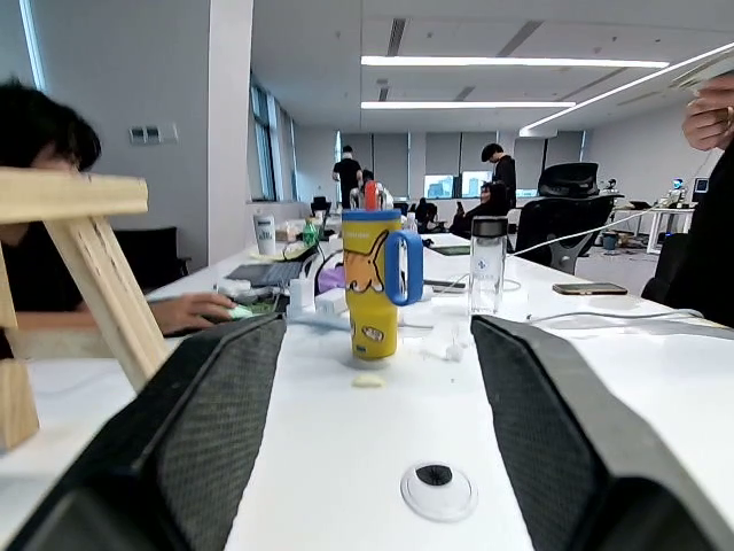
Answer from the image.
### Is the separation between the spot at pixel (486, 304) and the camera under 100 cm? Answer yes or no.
Yes.

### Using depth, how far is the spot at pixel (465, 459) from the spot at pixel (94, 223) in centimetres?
32.9 cm.

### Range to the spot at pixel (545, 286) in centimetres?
86.0 cm.

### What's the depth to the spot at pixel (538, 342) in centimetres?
7.0 cm.

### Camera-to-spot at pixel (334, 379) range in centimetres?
43.9 cm.

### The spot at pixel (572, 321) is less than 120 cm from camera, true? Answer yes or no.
Yes.

